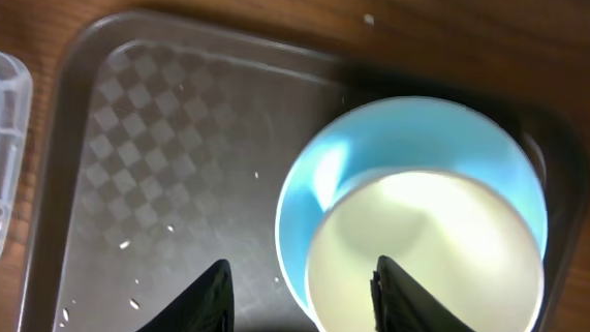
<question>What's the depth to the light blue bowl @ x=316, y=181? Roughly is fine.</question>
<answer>Roughly 0.15 m.</answer>
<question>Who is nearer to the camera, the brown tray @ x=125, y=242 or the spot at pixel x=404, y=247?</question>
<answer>The spot at pixel x=404, y=247.</answer>
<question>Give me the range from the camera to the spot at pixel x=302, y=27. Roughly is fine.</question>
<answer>Roughly 0.19 m.</answer>
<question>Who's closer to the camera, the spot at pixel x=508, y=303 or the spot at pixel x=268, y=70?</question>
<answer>The spot at pixel x=508, y=303.</answer>
